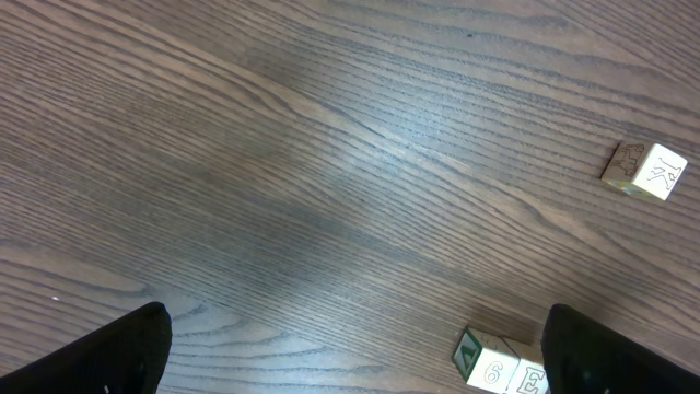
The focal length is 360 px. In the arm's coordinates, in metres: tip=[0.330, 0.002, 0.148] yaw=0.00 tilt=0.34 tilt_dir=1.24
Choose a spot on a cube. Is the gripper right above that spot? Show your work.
Cube: at (526, 377)
Spot straight below the gripper: (324, 215)
Error right in the picture ≈ 0.143 m
Error up in the picture ≈ -0.114 m
Picture right, in the arm's axes = (cos(yaw), sin(yaw)) = (cos(0.00), sin(0.00)) = (1.000, 0.000)
Picture up, in the arm's axes = (-sin(yaw), cos(yaw)) = (0.000, 1.000)
Move = error right × picture right + error up × picture up = 0.143 × (1.000, 0.000) + (-0.114) × (0.000, 1.000) = (0.143, -0.114) m
Goal = tip + move = (0.330, 0.002) + (0.143, -0.114) = (0.473, -0.112) m
Length of the move = √(0.143² + (-0.114)²) = 0.183 m
Lined up (within 0.02 m)? 0.183 ≥ 0.02, so no
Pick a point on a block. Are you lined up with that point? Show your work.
Block: at (645, 169)
Spot straight below the gripper: (324, 215)
Error right in the picture ≈ 0.214 m
Error up in the picture ≈ 0.035 m
Picture right, in the arm's axes = (cos(yaw), sin(yaw)) = (cos(0.00), sin(0.00)) = (1.000, 0.000)
Picture up, in the arm's axes = (-sin(yaw), cos(yaw)) = (0.000, 1.000)
Move = error right × picture right + error up × picture up = 0.214 × (1.000, 0.000) + 0.035 × (0.000, 1.000) = (0.214, 0.035) m
Goal = tip + move = (0.330, 0.002) + (0.214, 0.035) = (0.544, 0.037) m
Length of the move = √(0.214² + 0.035²) = 0.217 m
Lined up (within 0.02 m)? 0.217 ≥ 0.02, so no
